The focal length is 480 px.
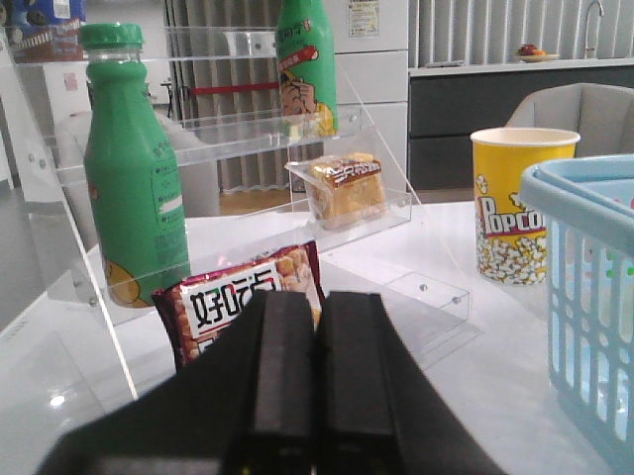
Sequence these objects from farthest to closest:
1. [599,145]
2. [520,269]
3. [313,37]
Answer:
[599,145], [520,269], [313,37]

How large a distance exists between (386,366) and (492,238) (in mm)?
549

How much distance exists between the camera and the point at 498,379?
1.426 ft

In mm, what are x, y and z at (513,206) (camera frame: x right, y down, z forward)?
(227, -11, 566)

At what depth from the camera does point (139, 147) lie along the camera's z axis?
0.35 meters

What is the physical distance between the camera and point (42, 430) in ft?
1.30

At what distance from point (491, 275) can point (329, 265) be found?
0.713 feet

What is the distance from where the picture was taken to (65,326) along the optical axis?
56.2 cm

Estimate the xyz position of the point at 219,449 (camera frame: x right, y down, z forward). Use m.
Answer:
(-0.012, 0.030, 0.062)

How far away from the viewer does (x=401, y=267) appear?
2.211 feet

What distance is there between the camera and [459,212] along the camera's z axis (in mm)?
886

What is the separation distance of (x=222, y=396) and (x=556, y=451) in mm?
365

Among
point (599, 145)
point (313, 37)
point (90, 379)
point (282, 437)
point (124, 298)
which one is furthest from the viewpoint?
point (599, 145)

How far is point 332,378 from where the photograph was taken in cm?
8.1

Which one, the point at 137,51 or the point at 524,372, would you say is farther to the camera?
the point at 524,372

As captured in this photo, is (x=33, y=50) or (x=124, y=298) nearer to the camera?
(x=124, y=298)

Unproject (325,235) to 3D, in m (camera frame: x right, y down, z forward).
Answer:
(0.008, 0.019, 0.483)

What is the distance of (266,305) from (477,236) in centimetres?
56.0

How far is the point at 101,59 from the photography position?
1.100ft

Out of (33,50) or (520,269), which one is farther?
(520,269)

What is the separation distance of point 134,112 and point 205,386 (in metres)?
0.31

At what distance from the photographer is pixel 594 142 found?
1.59 metres

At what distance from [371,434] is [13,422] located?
452 millimetres
